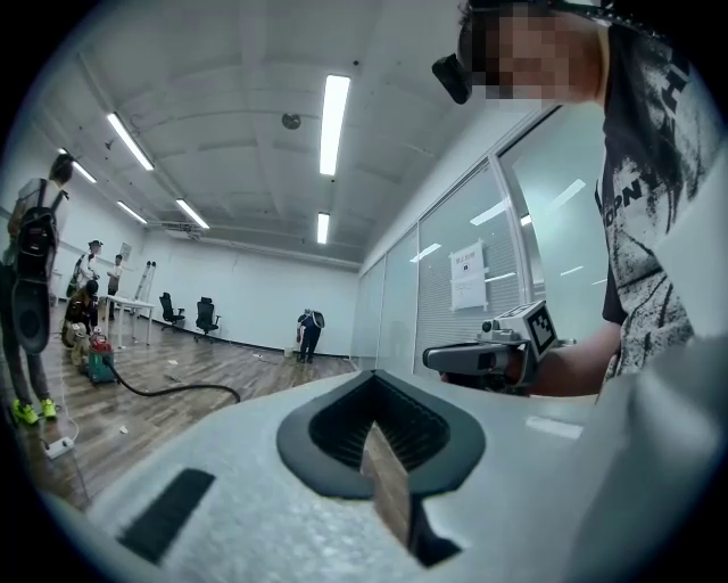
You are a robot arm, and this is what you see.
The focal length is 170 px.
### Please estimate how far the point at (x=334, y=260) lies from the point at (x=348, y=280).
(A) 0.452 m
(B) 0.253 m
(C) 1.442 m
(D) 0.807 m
(D) 0.807 m

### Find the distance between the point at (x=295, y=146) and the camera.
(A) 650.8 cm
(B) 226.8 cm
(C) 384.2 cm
(B) 226.8 cm

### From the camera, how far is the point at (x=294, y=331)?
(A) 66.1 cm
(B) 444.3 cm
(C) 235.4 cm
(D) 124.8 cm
(B) 444.3 cm

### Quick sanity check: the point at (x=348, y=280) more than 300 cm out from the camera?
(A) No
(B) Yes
(B) Yes

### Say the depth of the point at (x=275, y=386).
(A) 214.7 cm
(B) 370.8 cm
(A) 214.7 cm

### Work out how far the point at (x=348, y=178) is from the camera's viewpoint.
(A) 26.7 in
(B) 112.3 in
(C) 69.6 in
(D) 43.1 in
(B) 112.3 in

